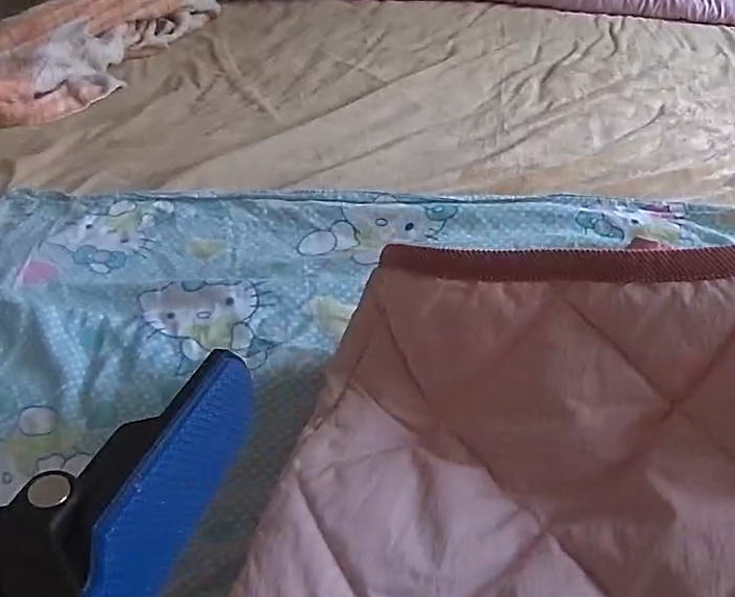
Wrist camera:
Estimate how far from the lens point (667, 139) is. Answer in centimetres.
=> 65.0
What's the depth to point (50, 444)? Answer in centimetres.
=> 38.1
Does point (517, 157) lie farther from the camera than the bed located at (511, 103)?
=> no
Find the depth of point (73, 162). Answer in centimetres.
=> 65.7
